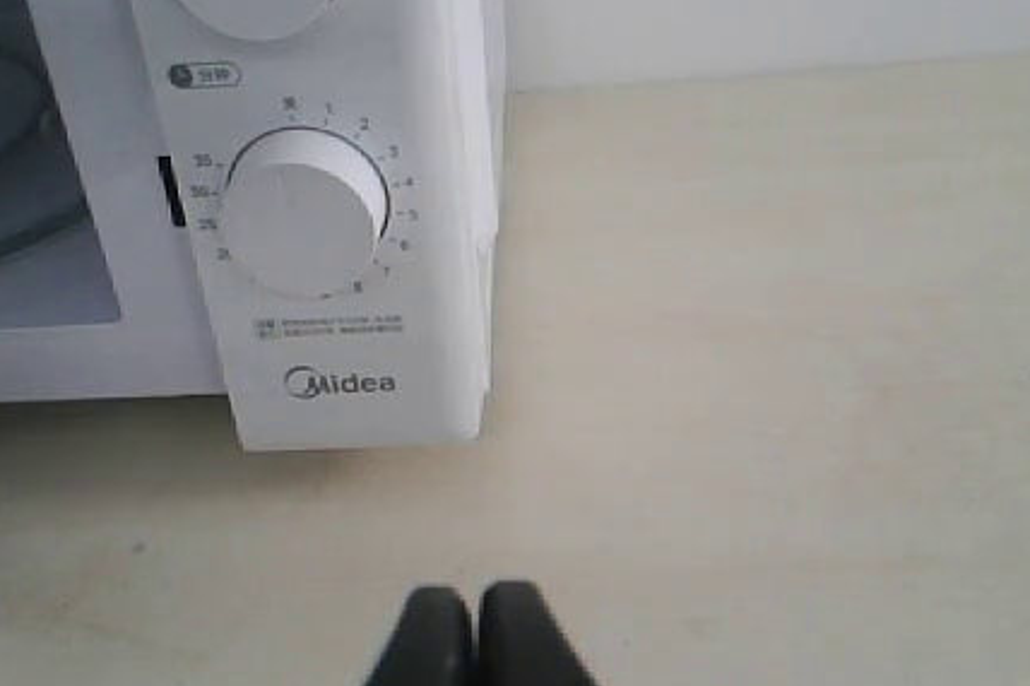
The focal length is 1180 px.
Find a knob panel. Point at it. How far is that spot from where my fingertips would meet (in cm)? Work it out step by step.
Where the fingertips would meet: pixel (469, 666), depth ≈ 12.0 cm
Knob panel: pixel (306, 213), depth ≈ 32.0 cm
Ahead = object depth − fingertip depth = 32.0 − 12.0 = 20.0 cm
Right of the fingertips ≈ -4.5 cm
Down from the fingertips ≈ -6.9 cm
Straight-line distance = √(ahead² + right² + down²) = √(20.0² + (-4.5)² + (-6.9)²) = 21.6 cm
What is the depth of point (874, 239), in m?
0.496
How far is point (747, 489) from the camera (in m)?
0.377
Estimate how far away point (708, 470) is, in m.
0.386
